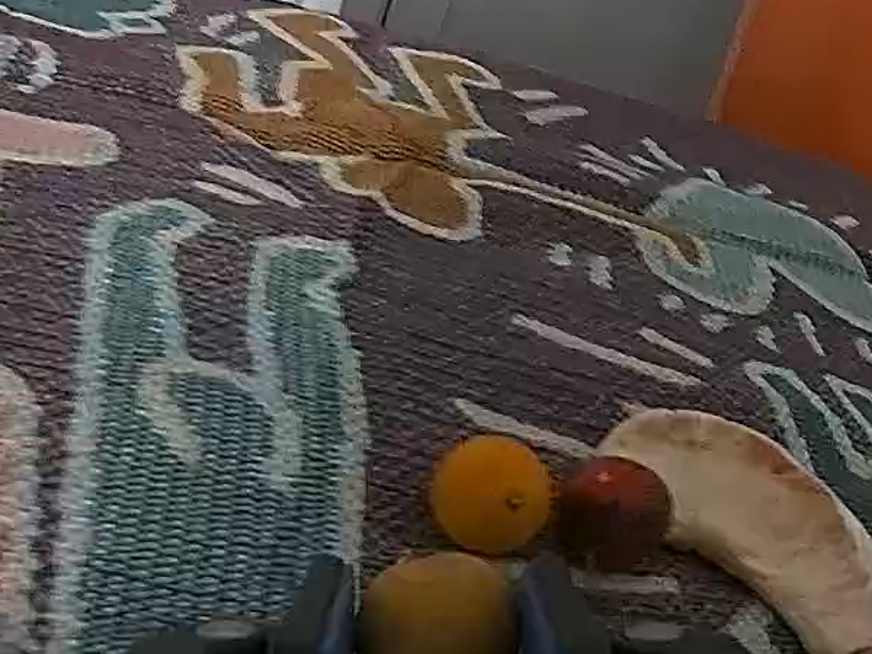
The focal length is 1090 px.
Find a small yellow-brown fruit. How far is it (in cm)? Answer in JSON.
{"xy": [436, 618], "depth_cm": 13.2}
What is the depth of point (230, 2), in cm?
45.4
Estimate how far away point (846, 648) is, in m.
0.217
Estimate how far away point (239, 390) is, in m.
0.237
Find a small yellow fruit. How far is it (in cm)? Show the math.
Position in the image: (493, 494)
Edges: (441, 527), (539, 462)
Size in the image = sqrt((539 - 441)^2 + (527 - 462)^2) = 118 px
True size ≈ 2.4 cm
Distance = focal length * true size / size in the image = 1090 * 2.4 / 118 = 22.2 cm
